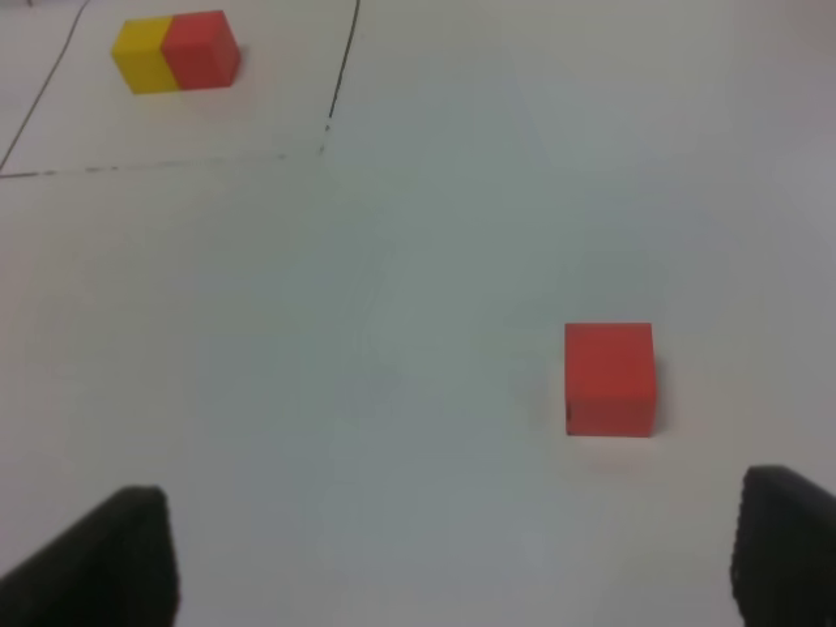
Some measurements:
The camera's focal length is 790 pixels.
For the red cube located at [610, 376], what's the left/right correction for the gripper in centimetres? Tell me briefly.
Answer: Around 8.8cm right.
How much further along its pointing direction must the tool tip go to reach the level of the red cube located at [610, 376] in centimetres? Tell me briefly.
Answer: 21.3cm forward.
